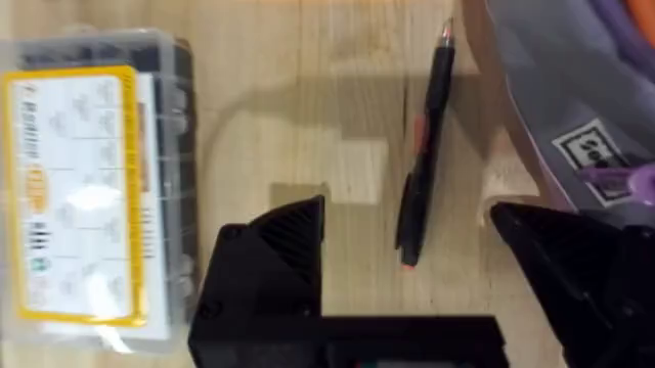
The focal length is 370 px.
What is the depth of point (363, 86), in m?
0.228
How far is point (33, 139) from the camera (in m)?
0.231
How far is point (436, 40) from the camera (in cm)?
21.9
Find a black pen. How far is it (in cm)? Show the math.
Pixel: (420, 182)
Edges: (405, 265), (446, 21)
Size in pixels = sqrt((446 - 405)^2 + (265 - 21)^2) = 247 px
Real size: about 14.5 cm
Distance = focal length * real size / size in pixels = 370 * 14.5 / 247 = 21.7 cm
